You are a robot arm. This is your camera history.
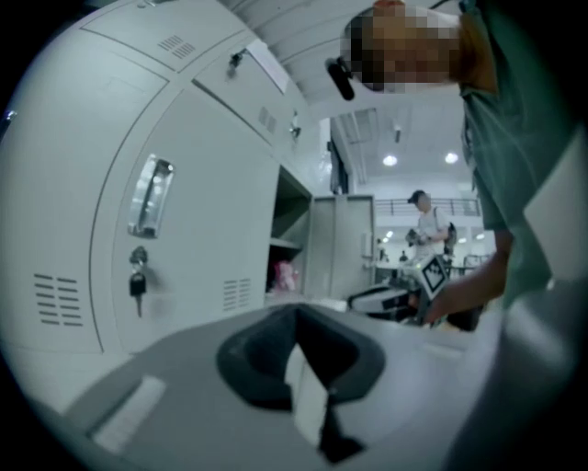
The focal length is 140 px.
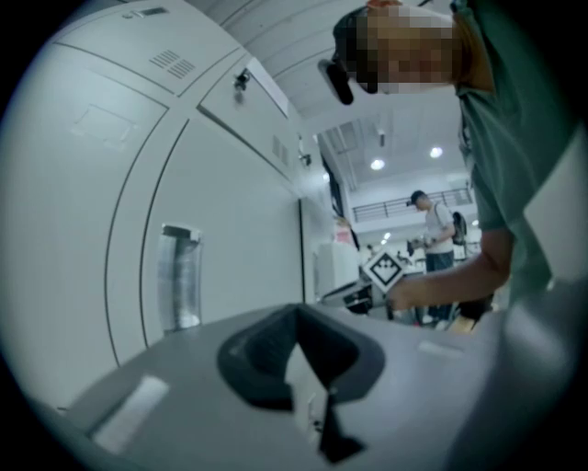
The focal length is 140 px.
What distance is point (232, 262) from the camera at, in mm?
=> 167 millimeters
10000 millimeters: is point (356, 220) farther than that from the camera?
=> no
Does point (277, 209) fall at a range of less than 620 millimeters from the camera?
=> yes
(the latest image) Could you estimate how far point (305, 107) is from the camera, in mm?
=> 1245 millimeters
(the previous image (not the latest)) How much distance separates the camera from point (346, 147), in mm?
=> 3984 millimeters
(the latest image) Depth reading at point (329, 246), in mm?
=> 555 millimeters
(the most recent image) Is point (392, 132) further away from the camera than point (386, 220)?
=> no
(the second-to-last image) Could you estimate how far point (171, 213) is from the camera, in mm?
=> 153 millimeters
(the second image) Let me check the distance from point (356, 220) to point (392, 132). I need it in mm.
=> 3717 millimeters
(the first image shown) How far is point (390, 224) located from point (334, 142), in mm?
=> 3944 millimeters
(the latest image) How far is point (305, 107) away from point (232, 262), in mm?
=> 1862 millimeters
